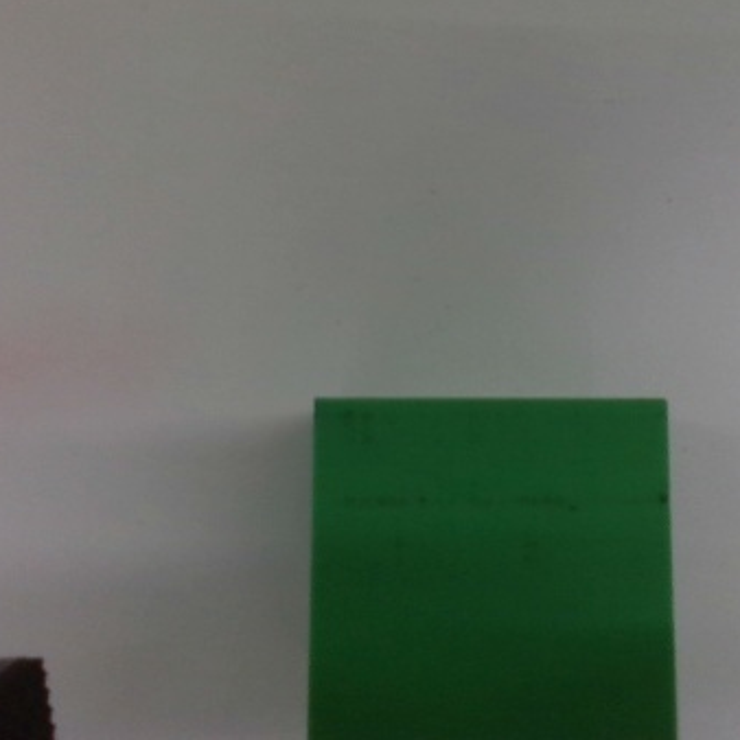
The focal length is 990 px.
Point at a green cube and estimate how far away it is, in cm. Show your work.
Pixel: (495, 552)
Opposite edges: (314, 569), (671, 569)
Size in the image = 671 - 314 = 357 px
Real size ≈ 5.1 cm
Distance = focal length × real size / size in the image = 990 × 5.1 / 357 = 14.1 cm
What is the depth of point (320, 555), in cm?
13.9
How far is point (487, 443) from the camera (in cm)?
14.0
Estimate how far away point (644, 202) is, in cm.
17.4
